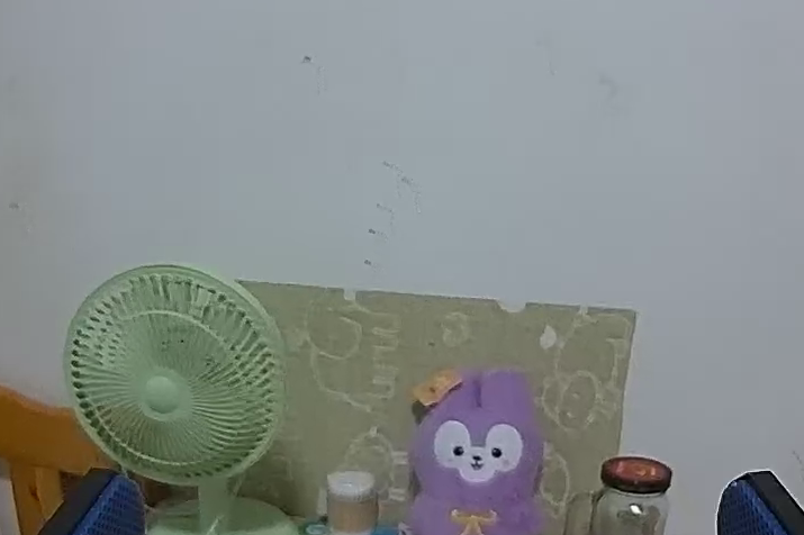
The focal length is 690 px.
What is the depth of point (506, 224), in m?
0.747
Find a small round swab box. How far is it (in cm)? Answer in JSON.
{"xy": [352, 505], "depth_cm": 74.6}
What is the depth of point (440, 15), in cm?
72.8
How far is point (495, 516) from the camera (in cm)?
67.2
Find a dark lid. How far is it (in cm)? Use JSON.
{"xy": [637, 474], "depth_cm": 63.2}
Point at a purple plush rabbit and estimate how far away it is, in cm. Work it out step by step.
Position in the image: (476, 484)
Opposite edges: (412, 474), (541, 476)
Apparent size = sqrt((541 - 412)**2 + (476 - 474)**2) = 129 px
True size ~ 13.6 cm
Depth = focal length * true size / apparent size = 690 * 13.6 / 129 = 72.7 cm
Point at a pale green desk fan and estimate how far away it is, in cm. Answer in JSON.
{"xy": [178, 409], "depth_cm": 57.5}
